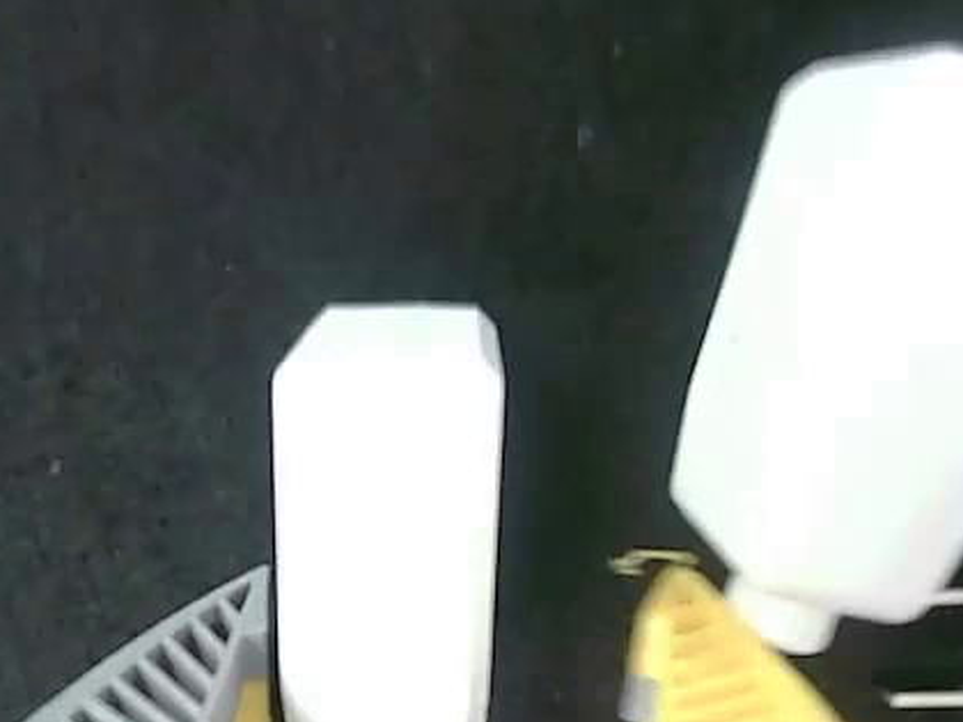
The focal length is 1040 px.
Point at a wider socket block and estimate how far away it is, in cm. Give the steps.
Position in the image: (886, 363)
Opposite edges: (850, 615), (955, 52)
Apparent span = √((955 - 850)² + (615 - 52)²) = 573 px
Real span ≈ 5.1 cm
Depth = focal length · real span / apparent span = 1040 · 5.1 / 573 = 9.3 cm
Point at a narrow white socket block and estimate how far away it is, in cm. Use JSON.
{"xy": [381, 548], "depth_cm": 9.9}
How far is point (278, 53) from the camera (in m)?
0.114
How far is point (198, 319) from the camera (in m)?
0.122
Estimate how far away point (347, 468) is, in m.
0.097
